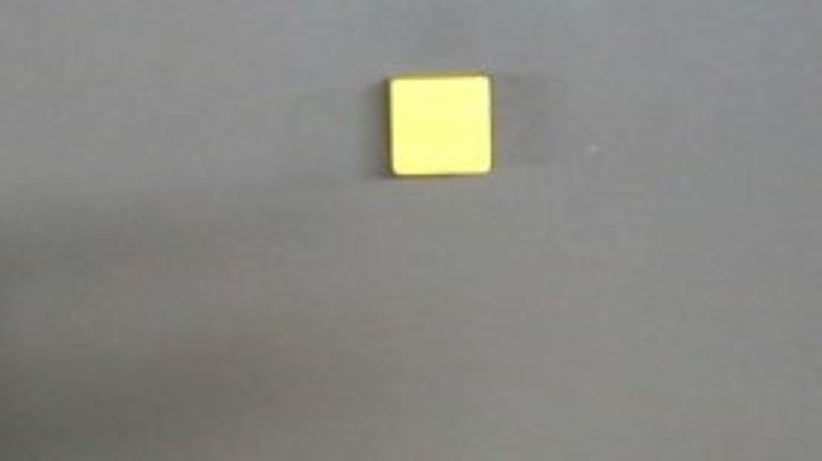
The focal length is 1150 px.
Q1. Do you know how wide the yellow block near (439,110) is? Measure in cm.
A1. Close to 5.1 cm.

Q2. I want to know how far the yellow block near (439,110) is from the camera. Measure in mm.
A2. Close to 603 mm.

